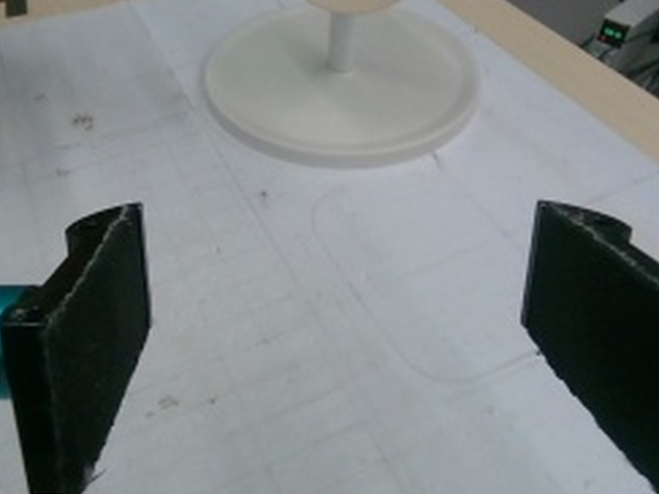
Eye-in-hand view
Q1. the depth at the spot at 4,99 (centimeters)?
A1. About 42.8 centimeters.

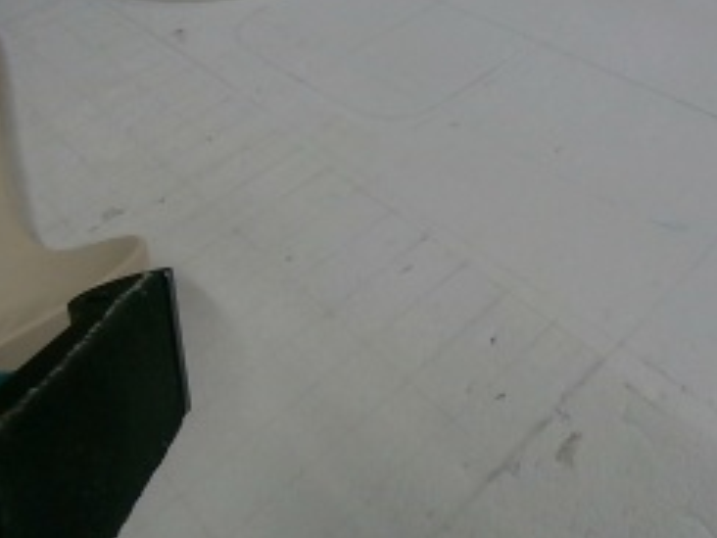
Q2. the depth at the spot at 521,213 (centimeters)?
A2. About 23.4 centimeters.

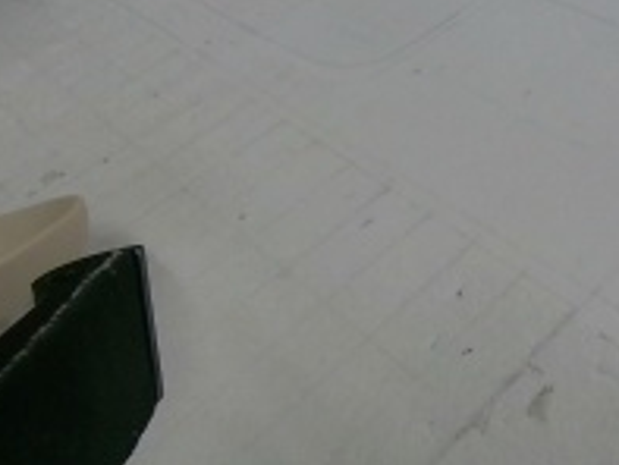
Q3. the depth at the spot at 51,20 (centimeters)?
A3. About 35.7 centimeters.

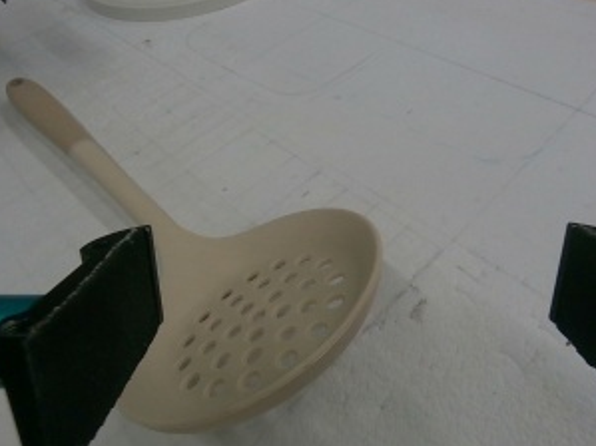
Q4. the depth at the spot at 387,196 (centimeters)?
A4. About 21.2 centimeters.

